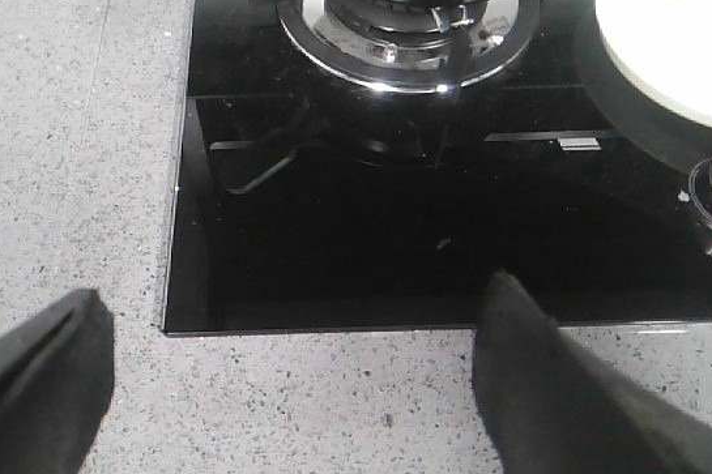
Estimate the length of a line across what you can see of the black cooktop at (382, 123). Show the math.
Actual span ~ 29.6 cm
Opposite edges: (183, 129), (667, 115)
Apparent span = sqrt((667 - 183)**2 + (129 - 115)**2) = 484 px
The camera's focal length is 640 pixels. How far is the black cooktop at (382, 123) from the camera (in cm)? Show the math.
Depth = focal length * actual span / apparent span = 640 * 29.6 / 484 = 39.1 cm
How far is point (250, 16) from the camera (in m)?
0.446
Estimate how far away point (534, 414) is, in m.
0.093
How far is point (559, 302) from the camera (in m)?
0.330
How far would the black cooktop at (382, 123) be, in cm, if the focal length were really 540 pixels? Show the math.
Depth = focal length * actual span / apparent span = 540 * 29.6 / 484 = 33.0 cm
